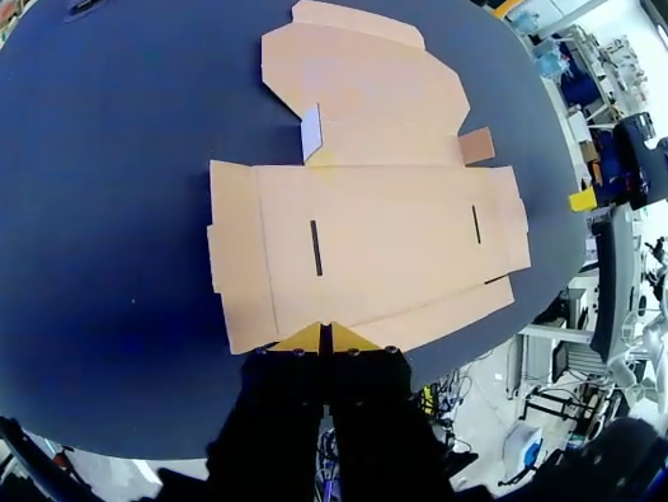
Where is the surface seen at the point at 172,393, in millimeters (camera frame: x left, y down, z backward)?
(129, 120, -167)

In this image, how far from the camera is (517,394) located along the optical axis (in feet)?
4.73

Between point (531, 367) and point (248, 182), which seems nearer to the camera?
point (248, 182)

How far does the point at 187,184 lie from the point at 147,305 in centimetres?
9.9

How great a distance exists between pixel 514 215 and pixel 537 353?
5.383 feet

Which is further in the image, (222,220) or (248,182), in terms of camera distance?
(248,182)

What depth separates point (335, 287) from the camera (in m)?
0.22

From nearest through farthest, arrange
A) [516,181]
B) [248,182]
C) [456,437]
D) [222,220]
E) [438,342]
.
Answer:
[222,220]
[248,182]
[438,342]
[516,181]
[456,437]

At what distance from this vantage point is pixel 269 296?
19.5 cm

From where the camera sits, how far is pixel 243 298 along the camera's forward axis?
174 mm

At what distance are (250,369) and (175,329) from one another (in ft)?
0.44

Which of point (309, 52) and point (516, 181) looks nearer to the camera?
point (309, 52)

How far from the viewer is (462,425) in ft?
4.21

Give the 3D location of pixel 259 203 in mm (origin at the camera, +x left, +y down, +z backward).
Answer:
(56, -35, -196)

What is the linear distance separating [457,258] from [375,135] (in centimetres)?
15.2

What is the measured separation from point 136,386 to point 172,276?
0.11 m

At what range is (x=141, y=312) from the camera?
163 millimetres

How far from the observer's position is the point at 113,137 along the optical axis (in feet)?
0.51

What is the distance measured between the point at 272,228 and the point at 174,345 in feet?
0.40

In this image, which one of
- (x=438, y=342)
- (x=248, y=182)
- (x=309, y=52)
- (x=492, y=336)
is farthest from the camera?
(x=492, y=336)

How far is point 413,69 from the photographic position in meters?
0.26

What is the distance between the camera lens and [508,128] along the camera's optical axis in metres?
0.33

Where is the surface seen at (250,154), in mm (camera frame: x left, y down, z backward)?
(67, -76, -197)
